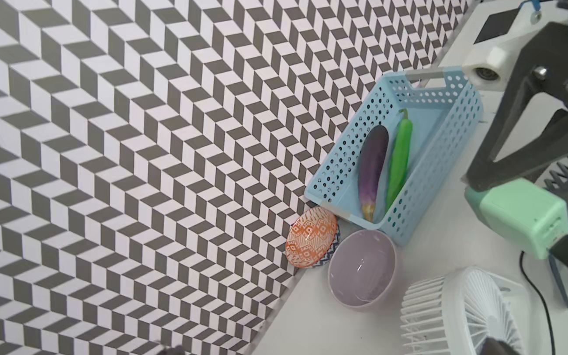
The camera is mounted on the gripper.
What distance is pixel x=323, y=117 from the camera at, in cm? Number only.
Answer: 58.5
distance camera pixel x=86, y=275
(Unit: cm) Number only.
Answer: 43.6
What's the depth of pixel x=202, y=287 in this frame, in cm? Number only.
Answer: 53.6
